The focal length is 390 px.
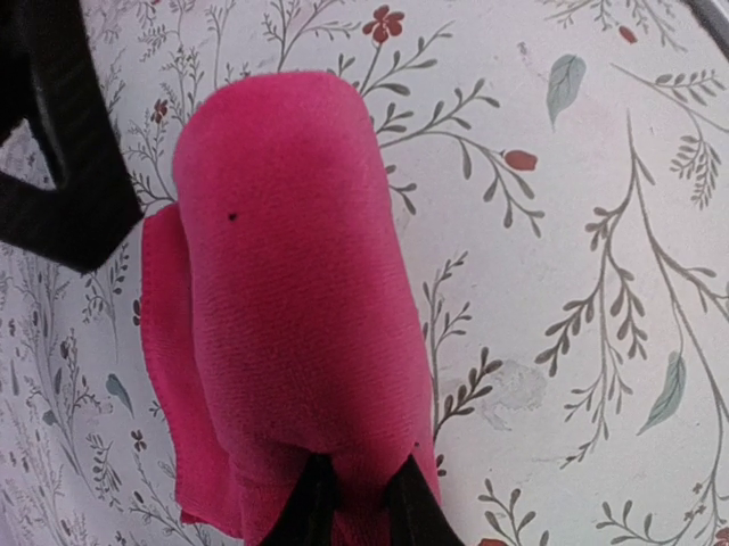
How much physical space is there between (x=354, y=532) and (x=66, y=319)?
0.721ft

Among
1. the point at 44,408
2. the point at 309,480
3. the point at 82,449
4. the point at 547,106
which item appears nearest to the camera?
the point at 309,480

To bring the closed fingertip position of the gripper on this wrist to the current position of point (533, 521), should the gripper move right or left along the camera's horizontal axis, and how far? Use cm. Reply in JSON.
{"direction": "right", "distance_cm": 5.8}

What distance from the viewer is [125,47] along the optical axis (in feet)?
0.65

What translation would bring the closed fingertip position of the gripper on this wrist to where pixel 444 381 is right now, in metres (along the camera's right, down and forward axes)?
(0.026, -0.015, 0.025)

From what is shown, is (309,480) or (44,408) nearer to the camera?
(309,480)

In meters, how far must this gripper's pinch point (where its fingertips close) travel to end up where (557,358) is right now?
0.07

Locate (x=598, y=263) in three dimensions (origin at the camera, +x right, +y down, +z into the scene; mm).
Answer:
(73, -1, 104)

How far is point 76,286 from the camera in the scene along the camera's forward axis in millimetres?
191

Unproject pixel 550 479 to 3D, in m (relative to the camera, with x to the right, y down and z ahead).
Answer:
(0.062, 0.069, 0.103)

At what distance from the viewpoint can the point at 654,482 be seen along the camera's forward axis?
90mm

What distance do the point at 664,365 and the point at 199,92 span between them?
22.1 cm

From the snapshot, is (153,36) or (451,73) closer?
(451,73)

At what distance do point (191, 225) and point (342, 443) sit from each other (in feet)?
0.18

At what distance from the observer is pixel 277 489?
87 millimetres

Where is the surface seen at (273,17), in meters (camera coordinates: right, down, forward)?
(-0.041, -0.118, 0.154)

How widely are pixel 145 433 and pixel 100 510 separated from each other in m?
0.10

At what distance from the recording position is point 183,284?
0.13 m

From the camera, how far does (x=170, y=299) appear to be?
0.13 meters

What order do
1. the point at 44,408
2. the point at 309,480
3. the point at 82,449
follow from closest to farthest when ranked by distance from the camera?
1. the point at 309,480
2. the point at 82,449
3. the point at 44,408

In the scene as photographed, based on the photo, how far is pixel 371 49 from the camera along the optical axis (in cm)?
13.5

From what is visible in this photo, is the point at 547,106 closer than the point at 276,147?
No

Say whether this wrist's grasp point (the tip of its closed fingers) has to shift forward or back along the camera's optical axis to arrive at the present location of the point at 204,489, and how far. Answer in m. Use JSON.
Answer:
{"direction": "forward", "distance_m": 0.029}

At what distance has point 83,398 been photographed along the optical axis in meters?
0.18

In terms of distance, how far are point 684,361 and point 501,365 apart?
63mm

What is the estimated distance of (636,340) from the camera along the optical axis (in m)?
0.10

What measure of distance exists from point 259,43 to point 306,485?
174 mm
